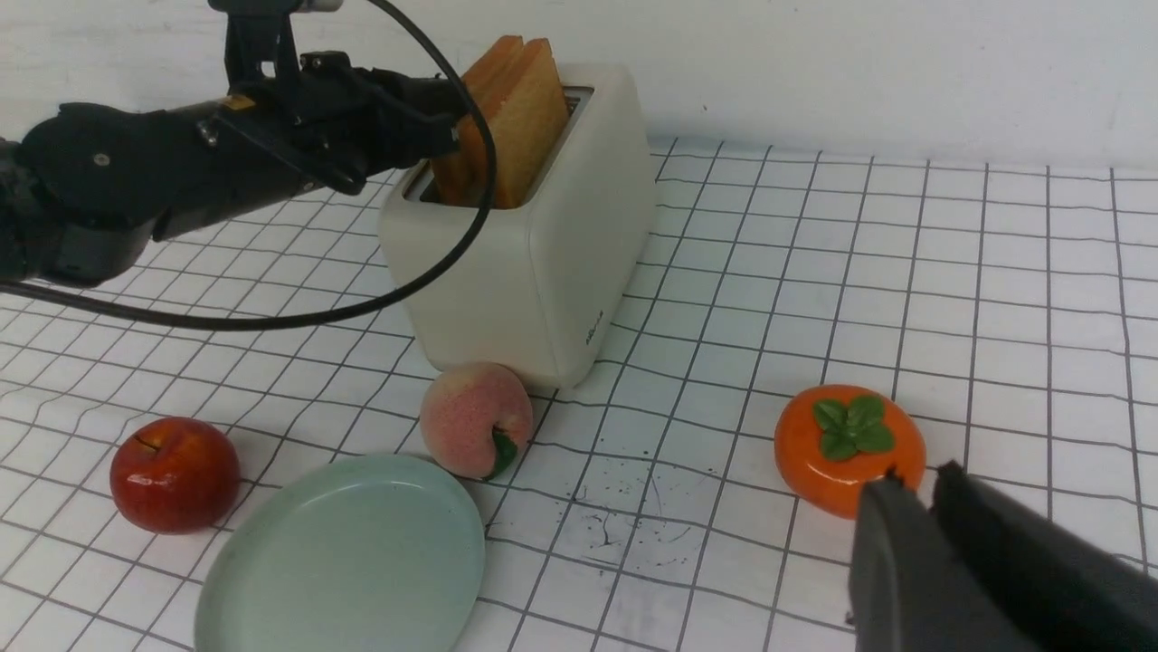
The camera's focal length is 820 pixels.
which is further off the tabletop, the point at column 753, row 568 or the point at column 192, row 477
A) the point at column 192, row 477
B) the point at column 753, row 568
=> A) the point at column 192, row 477
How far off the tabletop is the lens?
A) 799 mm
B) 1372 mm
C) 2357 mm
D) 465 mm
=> D) 465 mm
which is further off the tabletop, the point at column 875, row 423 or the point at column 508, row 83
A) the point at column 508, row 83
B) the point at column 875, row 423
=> A) the point at column 508, row 83
